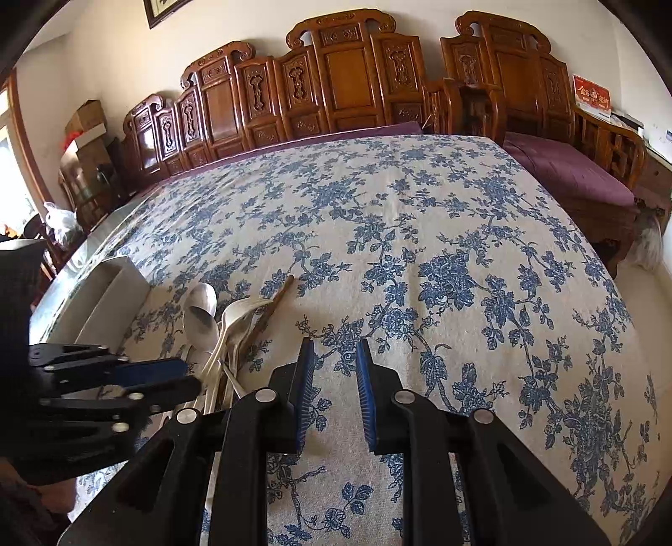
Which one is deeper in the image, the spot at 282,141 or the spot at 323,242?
the spot at 282,141
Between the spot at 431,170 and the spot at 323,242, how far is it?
approx. 22.3 cm
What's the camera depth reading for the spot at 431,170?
approx. 34.9 cm
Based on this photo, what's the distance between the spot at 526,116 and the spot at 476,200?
approx. 109.5 cm
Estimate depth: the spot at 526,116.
approx. 75.6 cm
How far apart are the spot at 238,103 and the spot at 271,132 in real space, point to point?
approx. 26.9 cm
